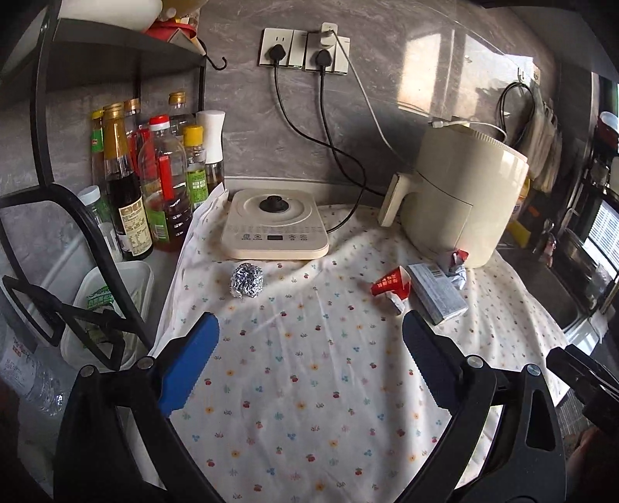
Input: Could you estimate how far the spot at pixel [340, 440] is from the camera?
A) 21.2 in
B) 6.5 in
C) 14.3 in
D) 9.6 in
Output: B
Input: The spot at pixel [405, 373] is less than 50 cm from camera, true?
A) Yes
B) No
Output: A
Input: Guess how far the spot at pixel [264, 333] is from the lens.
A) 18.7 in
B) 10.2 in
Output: B
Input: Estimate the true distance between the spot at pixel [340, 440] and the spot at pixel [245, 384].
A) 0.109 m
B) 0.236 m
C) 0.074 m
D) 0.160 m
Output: A
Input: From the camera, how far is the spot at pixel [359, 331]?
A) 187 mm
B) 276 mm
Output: B
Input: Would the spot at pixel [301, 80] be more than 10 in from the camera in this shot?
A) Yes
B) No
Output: A
